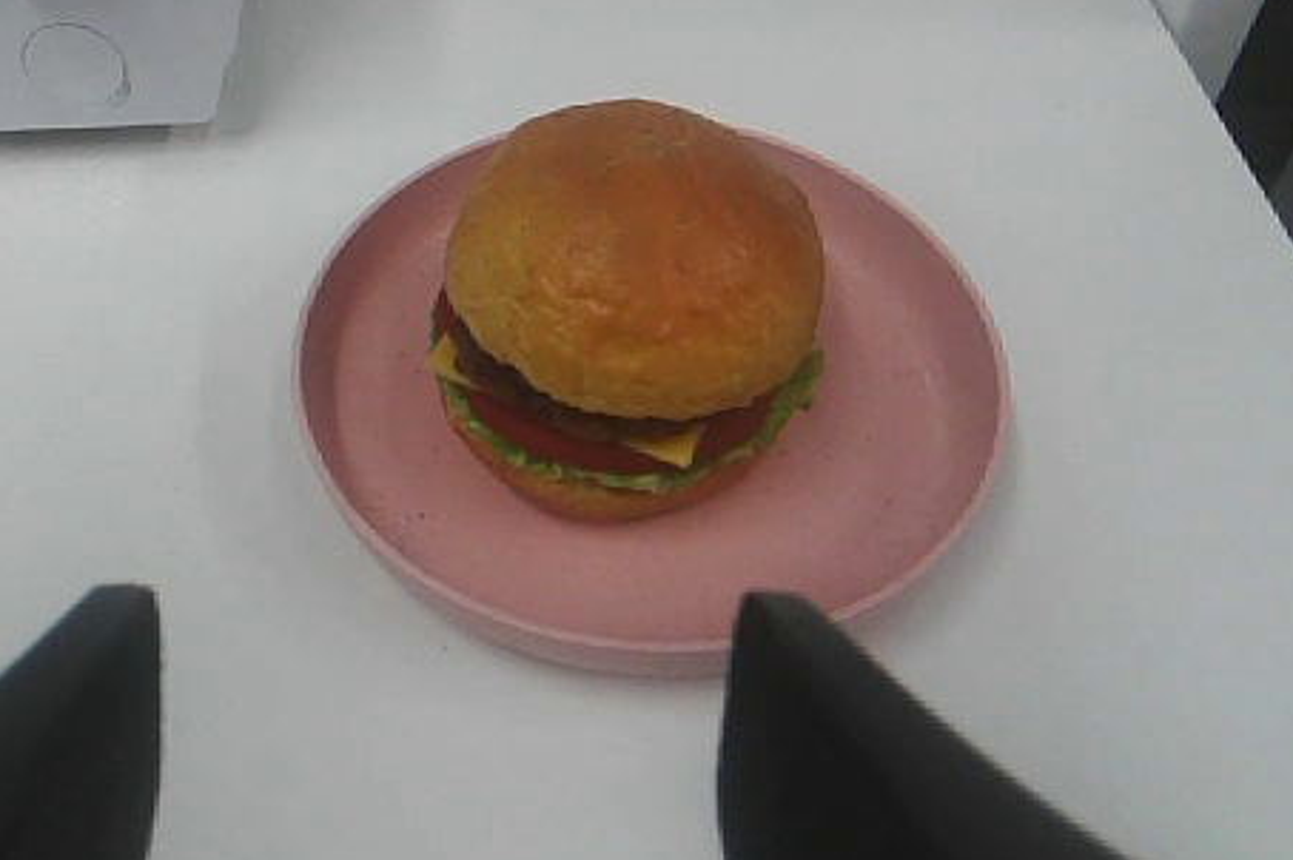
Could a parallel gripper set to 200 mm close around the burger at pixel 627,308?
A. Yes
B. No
A
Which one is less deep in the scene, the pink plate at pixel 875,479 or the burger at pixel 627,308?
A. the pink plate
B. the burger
B
